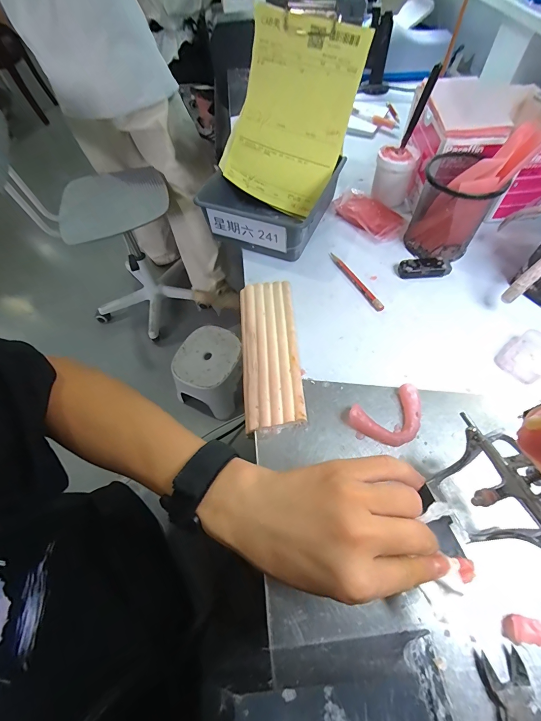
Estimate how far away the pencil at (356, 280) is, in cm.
40.3
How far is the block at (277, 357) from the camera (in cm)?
35.8
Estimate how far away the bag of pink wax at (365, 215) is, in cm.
45.9
